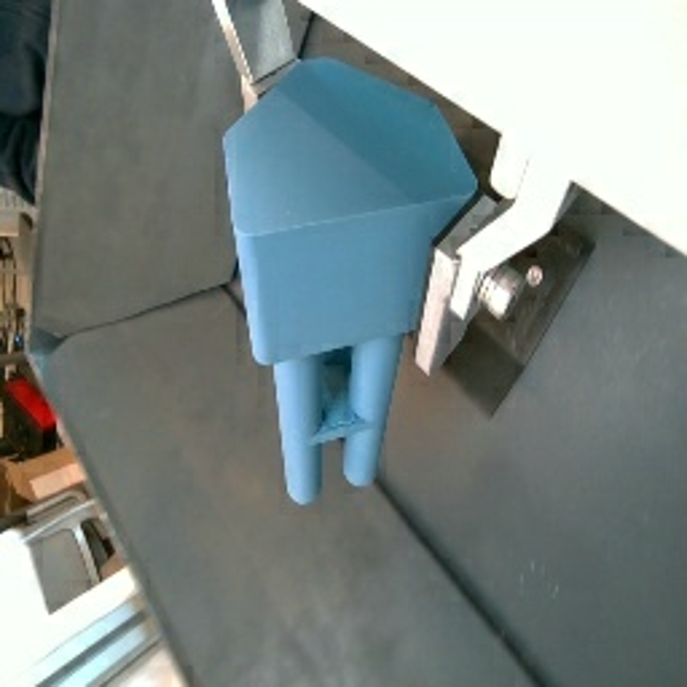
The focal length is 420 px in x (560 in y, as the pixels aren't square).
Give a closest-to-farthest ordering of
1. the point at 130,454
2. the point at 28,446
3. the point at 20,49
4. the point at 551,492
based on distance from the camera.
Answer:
1. the point at 551,492
2. the point at 130,454
3. the point at 20,49
4. the point at 28,446

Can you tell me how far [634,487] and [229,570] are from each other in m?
0.33

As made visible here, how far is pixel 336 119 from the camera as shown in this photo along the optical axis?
126 mm

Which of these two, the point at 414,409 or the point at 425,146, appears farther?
the point at 414,409

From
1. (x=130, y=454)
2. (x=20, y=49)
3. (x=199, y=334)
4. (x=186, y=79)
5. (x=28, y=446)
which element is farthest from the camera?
(x=28, y=446)

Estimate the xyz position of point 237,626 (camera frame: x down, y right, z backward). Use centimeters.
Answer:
(18.5, -8.5, -36.1)

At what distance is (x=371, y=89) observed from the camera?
0.13 m

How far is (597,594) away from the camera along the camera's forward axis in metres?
0.30

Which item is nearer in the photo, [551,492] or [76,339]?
[551,492]

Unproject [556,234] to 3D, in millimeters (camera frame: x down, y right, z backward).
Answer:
(-55, 150, -281)

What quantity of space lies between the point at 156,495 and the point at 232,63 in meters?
0.32

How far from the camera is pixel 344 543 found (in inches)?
14.77

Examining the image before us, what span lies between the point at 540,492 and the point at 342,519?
6.62 inches

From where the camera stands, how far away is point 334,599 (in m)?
0.36

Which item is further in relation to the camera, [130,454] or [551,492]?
[130,454]

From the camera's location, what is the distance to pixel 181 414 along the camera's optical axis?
0.44 m

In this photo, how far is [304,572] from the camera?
0.37m

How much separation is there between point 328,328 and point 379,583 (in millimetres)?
279

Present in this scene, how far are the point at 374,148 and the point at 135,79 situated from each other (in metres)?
0.37

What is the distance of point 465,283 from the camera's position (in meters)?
0.10

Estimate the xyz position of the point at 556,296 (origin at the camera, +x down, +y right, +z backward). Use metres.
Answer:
(-0.024, 0.154, -0.289)

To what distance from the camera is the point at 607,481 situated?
288 mm
